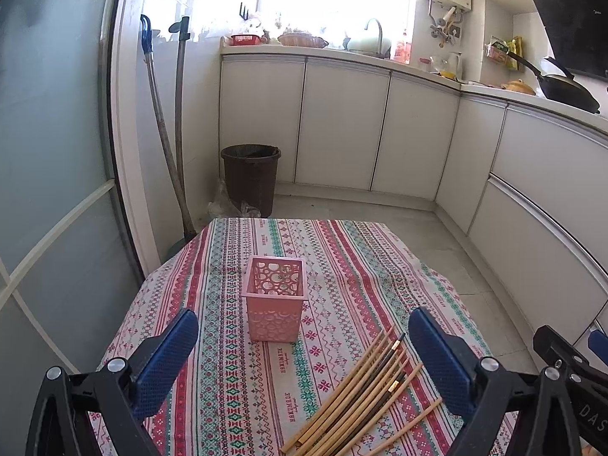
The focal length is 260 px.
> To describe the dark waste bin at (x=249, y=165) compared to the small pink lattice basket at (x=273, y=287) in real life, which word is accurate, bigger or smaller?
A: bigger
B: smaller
A: bigger
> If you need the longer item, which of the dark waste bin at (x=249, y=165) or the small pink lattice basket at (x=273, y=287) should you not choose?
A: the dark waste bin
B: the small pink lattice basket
B: the small pink lattice basket
